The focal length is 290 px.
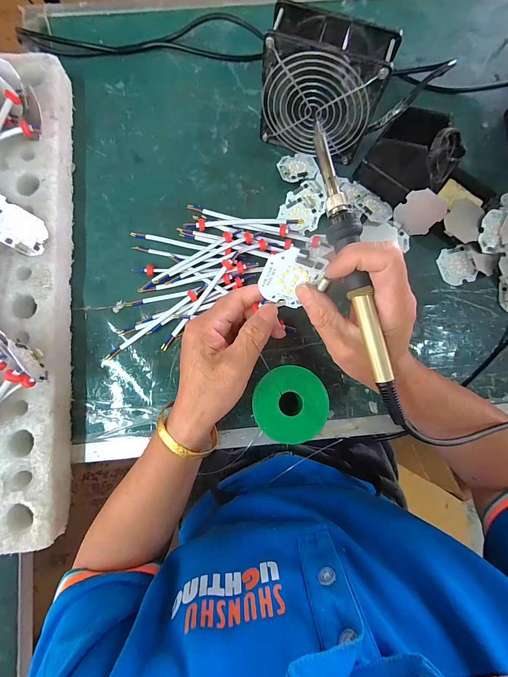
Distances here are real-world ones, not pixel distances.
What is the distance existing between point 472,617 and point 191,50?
634mm

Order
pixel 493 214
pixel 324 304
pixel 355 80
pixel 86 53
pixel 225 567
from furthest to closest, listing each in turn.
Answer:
pixel 86 53, pixel 493 214, pixel 355 80, pixel 225 567, pixel 324 304

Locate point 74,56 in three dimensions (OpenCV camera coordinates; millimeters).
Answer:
(-235, -369, 378)

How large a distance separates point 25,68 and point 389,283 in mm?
476

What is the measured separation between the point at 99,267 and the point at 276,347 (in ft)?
0.76

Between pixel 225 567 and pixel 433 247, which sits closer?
pixel 225 567

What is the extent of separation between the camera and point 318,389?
262 mm

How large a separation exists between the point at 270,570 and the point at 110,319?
293mm

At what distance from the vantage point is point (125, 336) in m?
0.33

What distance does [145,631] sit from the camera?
0.654ft

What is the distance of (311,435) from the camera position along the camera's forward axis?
25.7 cm

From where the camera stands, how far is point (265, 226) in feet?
1.15

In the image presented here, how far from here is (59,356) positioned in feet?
1.01

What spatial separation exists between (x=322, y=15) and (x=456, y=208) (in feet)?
0.76

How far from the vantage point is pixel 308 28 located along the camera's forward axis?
266mm

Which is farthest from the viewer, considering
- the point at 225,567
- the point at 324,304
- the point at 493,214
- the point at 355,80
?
the point at 493,214

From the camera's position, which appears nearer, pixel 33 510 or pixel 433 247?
pixel 33 510

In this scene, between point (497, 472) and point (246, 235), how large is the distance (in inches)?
13.58

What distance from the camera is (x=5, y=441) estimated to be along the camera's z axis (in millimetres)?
289

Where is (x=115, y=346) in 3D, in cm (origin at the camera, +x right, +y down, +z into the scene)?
(-16.0, 0.9, 33.4)

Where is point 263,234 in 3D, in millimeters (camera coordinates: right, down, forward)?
(12, -125, 346)

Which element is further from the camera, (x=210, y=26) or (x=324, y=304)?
(x=210, y=26)

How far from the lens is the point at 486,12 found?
0.41 meters
